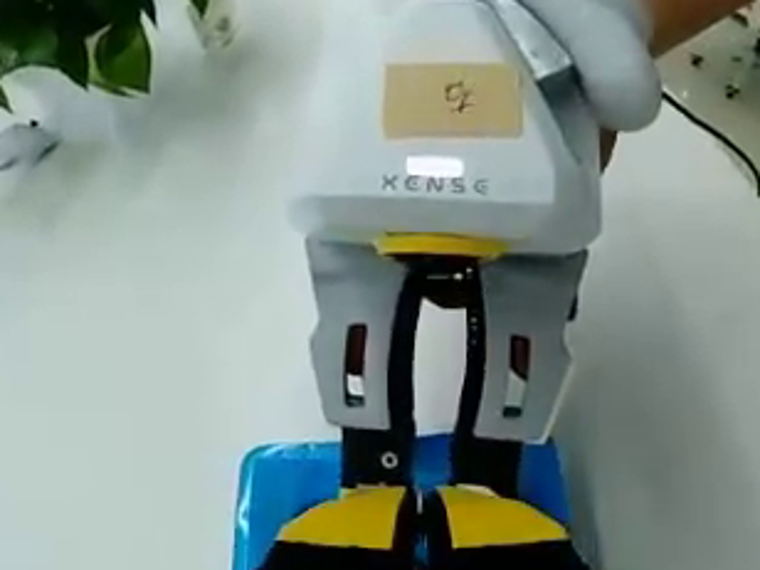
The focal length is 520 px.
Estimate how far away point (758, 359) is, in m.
0.251
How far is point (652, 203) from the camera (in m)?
0.353
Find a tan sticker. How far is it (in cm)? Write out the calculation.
Pixel: (433, 97)
Edge pixels: (386, 101), (521, 101)
Span in the image = 521 - 386 = 135 px
True span ≈ 2.4 cm
Distance from the camera = focal length × true span / span in the image = 520 × 2.4 / 135 = 9.2 cm
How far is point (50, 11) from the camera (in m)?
0.340
